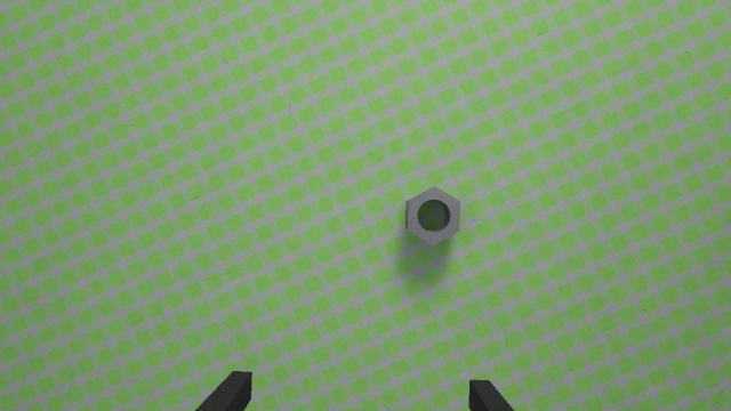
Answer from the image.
**I need to know if the nut located at (449, 219) is closer than 30 centimeters to the camera. Return a boolean.**
True

**How far is point (137, 107) from me, looking through this camera?**
24.7 centimeters.

**How far is point (65, 319) from where the picture was taken?**
24.8 centimeters.

**Is point (161, 266) more distant from the camera than 46 centimeters? Return a boolean.**
False

**Is the gap between the camera and point (660, 150) smaller than 9.5 centimeters? Return a boolean.**
False

**Camera distance of point (403, 401)?**
24.1 centimeters.

**Could you check if point (101, 121) is closer to the camera than 60 centimeters? Return a boolean.**
True

**How far off is point (17, 89) from whoever took this picture?**
24.9 centimeters.

